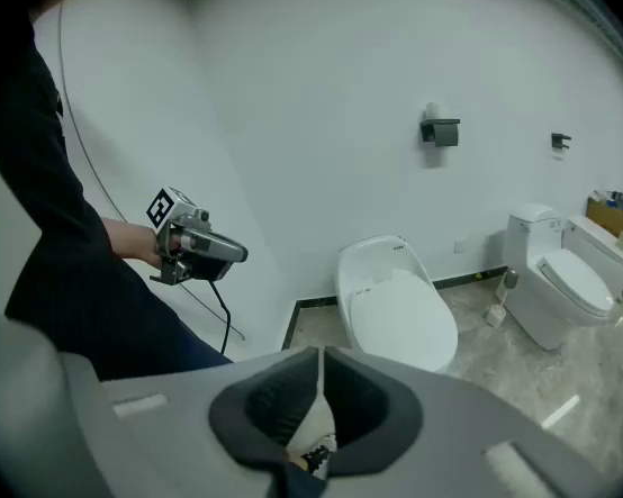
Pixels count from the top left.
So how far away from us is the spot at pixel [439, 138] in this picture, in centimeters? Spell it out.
sixty-two centimetres
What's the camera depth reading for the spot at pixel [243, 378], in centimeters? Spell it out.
six centimetres
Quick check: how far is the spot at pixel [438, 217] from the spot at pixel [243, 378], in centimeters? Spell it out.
one hundred seventeen centimetres
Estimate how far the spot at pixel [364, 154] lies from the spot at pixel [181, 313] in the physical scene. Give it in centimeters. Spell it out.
one hundred seven centimetres
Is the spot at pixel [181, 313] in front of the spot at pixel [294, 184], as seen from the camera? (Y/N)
Y
